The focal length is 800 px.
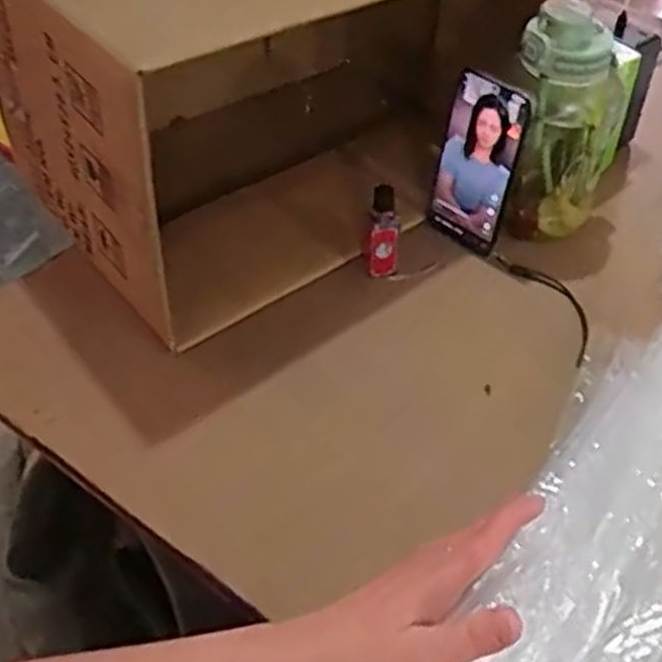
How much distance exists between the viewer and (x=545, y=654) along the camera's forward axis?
0.46 m

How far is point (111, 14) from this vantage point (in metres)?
0.56

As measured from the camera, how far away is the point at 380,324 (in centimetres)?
65.2

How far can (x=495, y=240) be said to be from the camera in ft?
2.33

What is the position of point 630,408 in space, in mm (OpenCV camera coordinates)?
(216, 56, 567)

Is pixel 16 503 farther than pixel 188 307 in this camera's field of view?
Yes

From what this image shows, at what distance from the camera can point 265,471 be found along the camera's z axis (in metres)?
0.62

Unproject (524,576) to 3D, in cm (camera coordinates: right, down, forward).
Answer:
(11.8, 14.8, 49.5)

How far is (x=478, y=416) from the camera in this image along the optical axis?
2.022 ft

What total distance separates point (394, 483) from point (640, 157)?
46.9 centimetres

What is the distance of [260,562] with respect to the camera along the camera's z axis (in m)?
0.61

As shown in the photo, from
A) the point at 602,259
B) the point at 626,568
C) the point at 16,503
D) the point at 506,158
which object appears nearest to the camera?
the point at 626,568

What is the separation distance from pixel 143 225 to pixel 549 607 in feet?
1.19

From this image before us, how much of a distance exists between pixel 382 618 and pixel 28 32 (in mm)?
463

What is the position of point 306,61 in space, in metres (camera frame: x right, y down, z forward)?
(-0.027, -0.299, 0.875)

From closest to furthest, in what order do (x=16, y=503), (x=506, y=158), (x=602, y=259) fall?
(x=506, y=158)
(x=602, y=259)
(x=16, y=503)

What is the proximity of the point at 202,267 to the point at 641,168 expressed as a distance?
1.546 feet

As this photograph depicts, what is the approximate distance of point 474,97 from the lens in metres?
0.65

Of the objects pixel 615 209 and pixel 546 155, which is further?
pixel 615 209

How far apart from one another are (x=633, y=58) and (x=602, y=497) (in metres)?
0.43

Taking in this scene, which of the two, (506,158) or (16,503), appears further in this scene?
(16,503)

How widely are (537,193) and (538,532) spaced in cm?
34.5

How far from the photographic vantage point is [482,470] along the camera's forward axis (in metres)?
0.61
